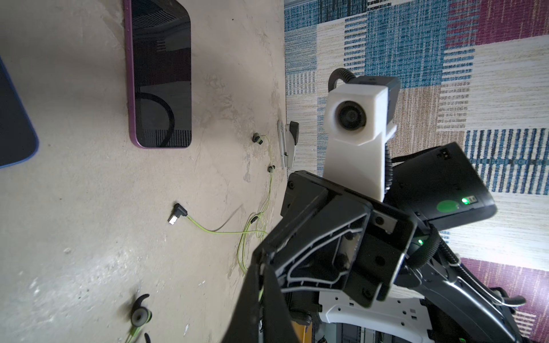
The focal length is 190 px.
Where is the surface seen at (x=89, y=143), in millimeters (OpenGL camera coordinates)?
(-131, 16, -143)

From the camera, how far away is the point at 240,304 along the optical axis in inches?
2.76

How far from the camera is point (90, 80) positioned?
14.2cm

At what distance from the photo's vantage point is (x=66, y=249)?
132 mm

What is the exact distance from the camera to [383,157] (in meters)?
0.14

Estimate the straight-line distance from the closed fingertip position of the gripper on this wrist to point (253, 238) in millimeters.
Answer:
331

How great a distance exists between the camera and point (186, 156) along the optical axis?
0.23 metres

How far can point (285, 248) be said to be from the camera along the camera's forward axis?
0.11 metres

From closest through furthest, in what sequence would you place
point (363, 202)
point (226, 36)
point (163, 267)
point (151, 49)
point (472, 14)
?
point (363, 202) → point (151, 49) → point (163, 267) → point (226, 36) → point (472, 14)

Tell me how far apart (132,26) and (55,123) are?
0.327 feet

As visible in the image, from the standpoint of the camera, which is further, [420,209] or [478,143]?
[478,143]

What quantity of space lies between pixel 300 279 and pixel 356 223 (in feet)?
0.17

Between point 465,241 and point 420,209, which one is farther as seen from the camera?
point 465,241

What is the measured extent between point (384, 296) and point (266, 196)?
345 millimetres

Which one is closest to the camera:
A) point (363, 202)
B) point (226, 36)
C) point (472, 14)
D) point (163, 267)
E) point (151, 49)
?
point (363, 202)

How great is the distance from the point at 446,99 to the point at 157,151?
673mm

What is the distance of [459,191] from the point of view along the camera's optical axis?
0.546ft

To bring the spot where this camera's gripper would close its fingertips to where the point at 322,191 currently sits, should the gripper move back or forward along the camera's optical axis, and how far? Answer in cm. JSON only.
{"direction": "forward", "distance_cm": 5.2}

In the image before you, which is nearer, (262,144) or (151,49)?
(151,49)

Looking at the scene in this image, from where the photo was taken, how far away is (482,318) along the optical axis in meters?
0.25

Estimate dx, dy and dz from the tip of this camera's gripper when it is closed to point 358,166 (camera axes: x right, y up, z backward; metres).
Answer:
(0.071, 0.051, -0.052)

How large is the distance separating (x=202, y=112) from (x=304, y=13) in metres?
0.54

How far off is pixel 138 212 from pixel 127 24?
0.15 meters

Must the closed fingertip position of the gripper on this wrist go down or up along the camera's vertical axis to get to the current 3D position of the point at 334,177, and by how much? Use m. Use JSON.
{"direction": "up", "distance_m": 0.042}

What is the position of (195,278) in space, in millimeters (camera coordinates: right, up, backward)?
(-92, -138, -252)

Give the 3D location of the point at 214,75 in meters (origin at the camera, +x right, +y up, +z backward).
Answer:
(-0.073, 0.121, -0.275)

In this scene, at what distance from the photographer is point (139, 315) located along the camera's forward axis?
0.18m
